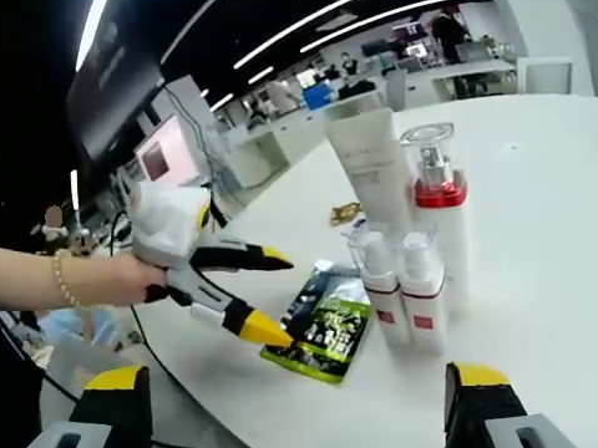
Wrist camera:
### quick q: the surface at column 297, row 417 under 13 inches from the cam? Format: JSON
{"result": true}

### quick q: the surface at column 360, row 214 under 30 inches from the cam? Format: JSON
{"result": true}

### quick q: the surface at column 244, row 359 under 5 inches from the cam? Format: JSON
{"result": false}

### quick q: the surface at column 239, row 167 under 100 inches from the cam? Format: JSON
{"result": false}

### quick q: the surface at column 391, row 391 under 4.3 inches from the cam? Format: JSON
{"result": false}

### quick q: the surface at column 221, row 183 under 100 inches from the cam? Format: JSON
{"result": false}

